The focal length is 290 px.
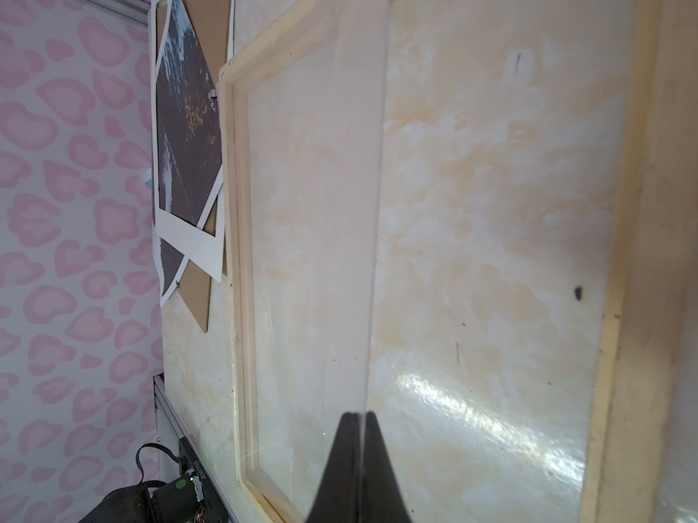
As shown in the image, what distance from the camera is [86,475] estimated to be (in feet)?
2.188

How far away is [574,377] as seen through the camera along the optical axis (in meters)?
0.123

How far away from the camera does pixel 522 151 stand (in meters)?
0.131

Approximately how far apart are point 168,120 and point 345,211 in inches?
16.63

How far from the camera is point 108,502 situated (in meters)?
0.431

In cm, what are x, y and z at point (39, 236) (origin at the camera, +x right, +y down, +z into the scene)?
(-56.7, -4.3, 55.0)

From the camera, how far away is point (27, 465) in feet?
1.955

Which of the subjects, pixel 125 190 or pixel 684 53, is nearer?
pixel 684 53

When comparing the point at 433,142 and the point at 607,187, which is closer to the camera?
the point at 607,187

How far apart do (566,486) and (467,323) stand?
7.7 cm

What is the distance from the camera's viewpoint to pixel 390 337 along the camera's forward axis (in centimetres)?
19.4

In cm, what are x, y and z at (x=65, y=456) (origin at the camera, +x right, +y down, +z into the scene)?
(-60.4, 39.1, 63.6)

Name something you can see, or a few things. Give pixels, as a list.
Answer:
- clear pane (315,227)

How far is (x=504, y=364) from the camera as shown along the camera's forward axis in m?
0.144

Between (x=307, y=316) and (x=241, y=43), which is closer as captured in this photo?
(x=307, y=316)

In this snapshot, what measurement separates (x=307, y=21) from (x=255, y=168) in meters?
0.131

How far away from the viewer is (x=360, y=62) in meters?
0.194

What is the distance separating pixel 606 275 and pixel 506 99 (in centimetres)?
8.4
